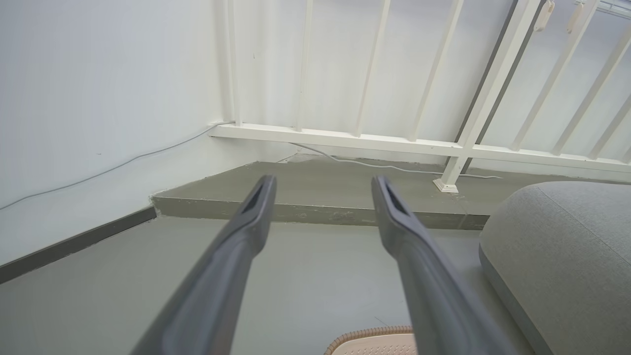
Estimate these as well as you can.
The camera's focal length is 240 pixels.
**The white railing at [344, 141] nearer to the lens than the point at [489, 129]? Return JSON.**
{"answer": true}

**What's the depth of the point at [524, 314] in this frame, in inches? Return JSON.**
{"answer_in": 19}

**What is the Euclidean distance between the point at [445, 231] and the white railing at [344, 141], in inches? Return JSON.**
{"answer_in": 18}

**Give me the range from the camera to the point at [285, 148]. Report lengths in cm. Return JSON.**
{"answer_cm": 99}

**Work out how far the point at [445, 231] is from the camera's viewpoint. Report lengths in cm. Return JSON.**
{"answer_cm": 81}

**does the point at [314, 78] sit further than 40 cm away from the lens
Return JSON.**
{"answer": true}

